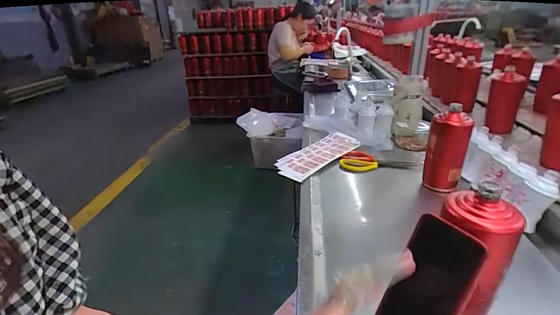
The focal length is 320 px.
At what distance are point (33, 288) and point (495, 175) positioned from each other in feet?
2.700

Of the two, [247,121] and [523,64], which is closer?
[523,64]

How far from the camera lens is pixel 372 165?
34.42 inches

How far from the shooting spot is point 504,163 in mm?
701

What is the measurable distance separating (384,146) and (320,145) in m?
0.207

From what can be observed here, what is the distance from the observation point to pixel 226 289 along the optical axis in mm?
1429

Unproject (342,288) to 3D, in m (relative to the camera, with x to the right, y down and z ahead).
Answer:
(0.051, 0.107, 0.264)

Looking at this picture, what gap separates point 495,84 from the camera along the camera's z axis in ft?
3.236

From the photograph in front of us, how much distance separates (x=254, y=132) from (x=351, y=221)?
1.506 m

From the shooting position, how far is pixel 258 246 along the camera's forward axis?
60.48 inches

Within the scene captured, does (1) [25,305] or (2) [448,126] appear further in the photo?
(2) [448,126]

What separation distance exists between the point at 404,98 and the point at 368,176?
1.072 feet

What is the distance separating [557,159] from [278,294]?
3.556 ft

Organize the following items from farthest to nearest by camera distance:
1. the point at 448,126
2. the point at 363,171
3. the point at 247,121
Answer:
the point at 247,121 → the point at 363,171 → the point at 448,126

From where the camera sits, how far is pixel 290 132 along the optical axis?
7.789 ft

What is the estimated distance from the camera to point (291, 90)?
8.500 ft

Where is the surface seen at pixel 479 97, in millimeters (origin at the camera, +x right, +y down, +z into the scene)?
(796, -238, 1287)

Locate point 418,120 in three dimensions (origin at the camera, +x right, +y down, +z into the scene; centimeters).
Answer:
(45.8, -12.2, 106.5)

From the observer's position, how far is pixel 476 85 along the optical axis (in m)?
1.237

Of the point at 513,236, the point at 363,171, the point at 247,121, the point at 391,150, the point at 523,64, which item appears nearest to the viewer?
the point at 513,236

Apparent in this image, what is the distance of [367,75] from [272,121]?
74.1 centimetres

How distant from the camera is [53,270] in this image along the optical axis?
264mm

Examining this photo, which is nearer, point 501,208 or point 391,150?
point 501,208
